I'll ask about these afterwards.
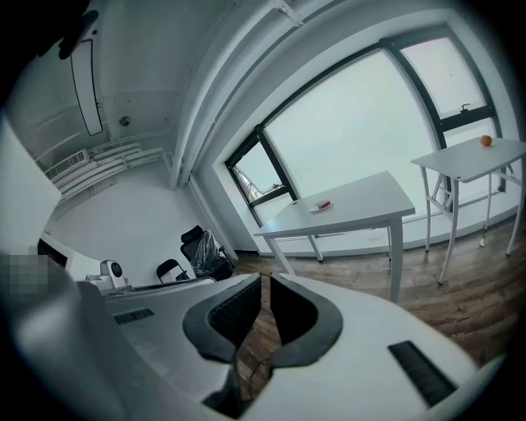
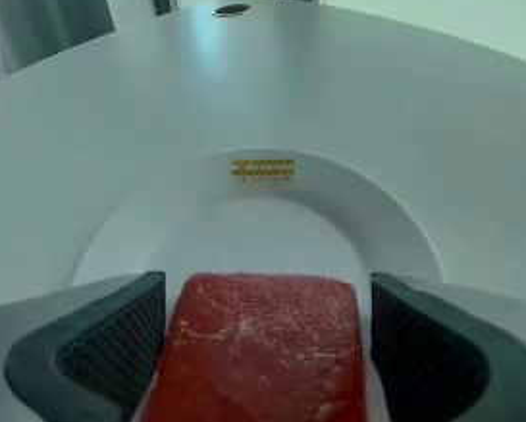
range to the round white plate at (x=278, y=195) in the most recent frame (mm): 147
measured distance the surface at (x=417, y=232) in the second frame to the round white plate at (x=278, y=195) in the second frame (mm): 67
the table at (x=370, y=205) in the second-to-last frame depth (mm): 415
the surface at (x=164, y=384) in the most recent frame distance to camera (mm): 93
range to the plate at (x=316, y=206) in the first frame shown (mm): 744
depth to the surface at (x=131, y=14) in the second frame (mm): 1118
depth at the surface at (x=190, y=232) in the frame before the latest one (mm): 1643
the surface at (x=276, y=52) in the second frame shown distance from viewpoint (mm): 264
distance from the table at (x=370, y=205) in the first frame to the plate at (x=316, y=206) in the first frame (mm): 346
